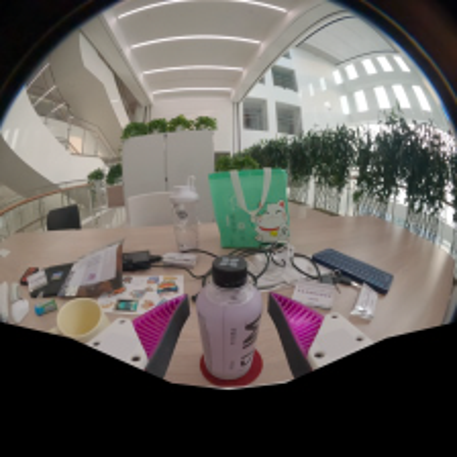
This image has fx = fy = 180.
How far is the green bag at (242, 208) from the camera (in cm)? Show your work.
Real size ≈ 23.1 cm
Endpoints: (216, 211), (287, 204)
Apparent size = √((287 - 216)² + (211 - 204)²) = 71 px
Depth = focal length · real size / apparent size = 180 · 23.1 / 71 = 58.6 cm
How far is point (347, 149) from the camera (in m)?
2.12
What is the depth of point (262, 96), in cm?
596.7
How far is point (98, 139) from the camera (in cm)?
418.4
